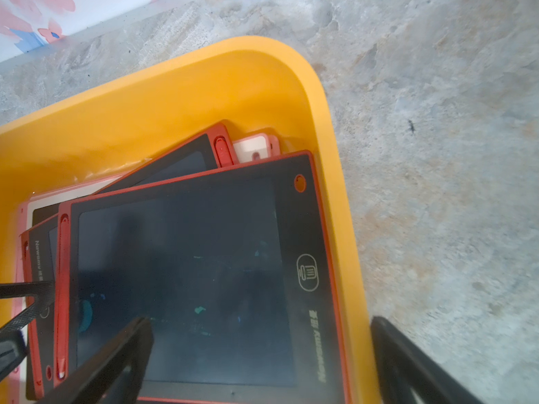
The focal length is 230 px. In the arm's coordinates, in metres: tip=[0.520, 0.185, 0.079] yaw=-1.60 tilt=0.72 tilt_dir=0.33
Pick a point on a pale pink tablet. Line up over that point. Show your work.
Pale pink tablet: pixel (254, 149)
Going straight down, the gripper lands at: (283, 310)
Error right in the picture: about -0.025 m
Error up in the picture: about 0.098 m
Picture right, in the arm's axes = (cos(yaw), sin(yaw)) = (cos(-1.60), sin(-1.60)) = (-0.029, -1.000)
Picture up, in the arm's axes = (-sin(yaw), cos(yaw)) = (1.000, -0.029)
Move = error right * picture right + error up * picture up = -0.025 * (-0.029, -1.000) + 0.098 * (1.000, -0.029) = (0.099, 0.022) m
New position = tip + move = (0.520, 0.185) + (0.099, 0.022) = (0.619, 0.207) m
Length of the move = sqrt(0.099^2 + 0.022^2) = 0.101 m
Lined up before moving (within 0.02 m)? 0.101 >= 0.02, so no
